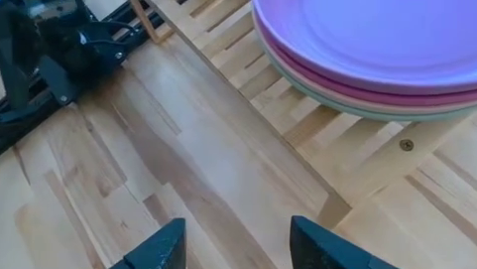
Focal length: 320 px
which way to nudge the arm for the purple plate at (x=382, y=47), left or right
Right.
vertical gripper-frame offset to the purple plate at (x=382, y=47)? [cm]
Up: 6.1 cm.
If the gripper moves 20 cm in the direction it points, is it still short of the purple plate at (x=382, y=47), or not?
No.
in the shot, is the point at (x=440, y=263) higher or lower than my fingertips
Lower.
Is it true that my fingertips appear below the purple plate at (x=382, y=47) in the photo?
Yes.
